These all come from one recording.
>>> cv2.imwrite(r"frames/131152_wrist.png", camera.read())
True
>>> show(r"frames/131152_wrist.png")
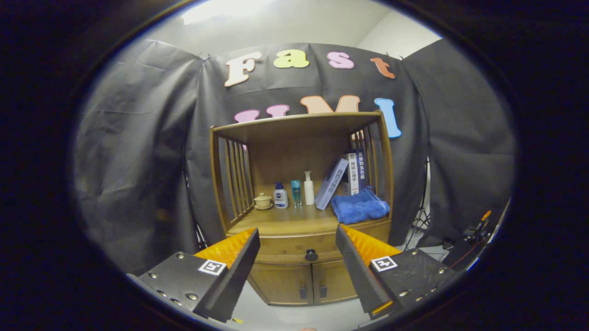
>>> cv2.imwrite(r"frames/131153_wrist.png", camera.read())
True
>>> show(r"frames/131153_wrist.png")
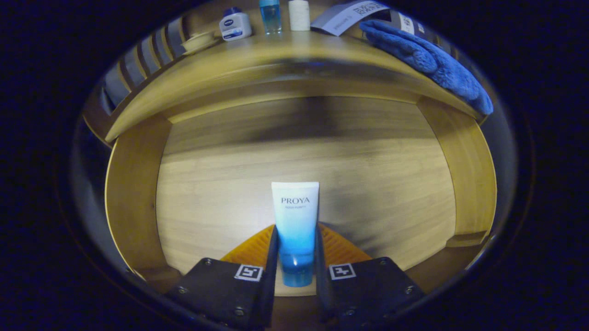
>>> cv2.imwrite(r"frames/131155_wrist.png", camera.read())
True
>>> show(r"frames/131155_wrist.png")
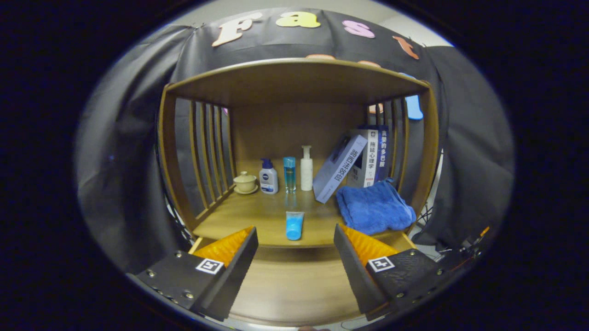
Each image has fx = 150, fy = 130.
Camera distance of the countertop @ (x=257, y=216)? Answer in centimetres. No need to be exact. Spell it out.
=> thirty-eight centimetres
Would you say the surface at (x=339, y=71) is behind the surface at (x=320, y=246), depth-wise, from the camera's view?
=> no
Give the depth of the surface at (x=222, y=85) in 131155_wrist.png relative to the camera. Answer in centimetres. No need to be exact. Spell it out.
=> twenty-four centimetres
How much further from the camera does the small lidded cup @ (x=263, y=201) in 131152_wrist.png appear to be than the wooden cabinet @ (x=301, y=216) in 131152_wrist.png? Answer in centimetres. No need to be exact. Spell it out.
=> ten centimetres
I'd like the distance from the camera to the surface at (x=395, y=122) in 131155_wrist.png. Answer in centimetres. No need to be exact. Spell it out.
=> thirty-four centimetres
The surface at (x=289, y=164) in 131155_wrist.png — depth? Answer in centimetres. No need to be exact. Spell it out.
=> fifty centimetres
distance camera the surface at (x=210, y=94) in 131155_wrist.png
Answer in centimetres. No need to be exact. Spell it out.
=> twenty-eight centimetres
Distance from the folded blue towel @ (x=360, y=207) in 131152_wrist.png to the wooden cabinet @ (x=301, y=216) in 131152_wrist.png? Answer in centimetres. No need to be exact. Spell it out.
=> twenty-four centimetres
